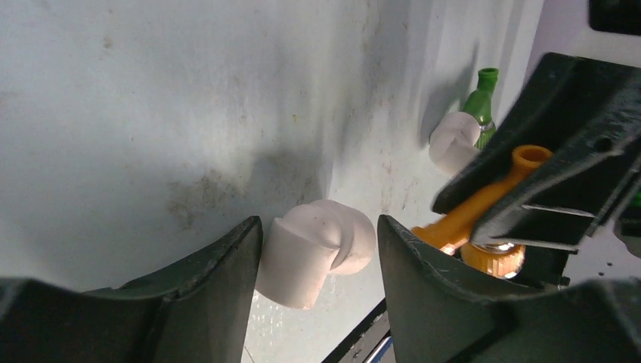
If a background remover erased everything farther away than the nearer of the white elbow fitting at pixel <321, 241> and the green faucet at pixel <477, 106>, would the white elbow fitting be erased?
no
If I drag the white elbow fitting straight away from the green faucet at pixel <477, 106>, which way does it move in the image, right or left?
left
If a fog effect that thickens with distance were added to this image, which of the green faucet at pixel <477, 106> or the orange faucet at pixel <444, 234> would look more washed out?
the green faucet
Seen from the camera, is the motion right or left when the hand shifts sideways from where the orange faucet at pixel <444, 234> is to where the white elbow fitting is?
left
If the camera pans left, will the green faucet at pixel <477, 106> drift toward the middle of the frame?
no
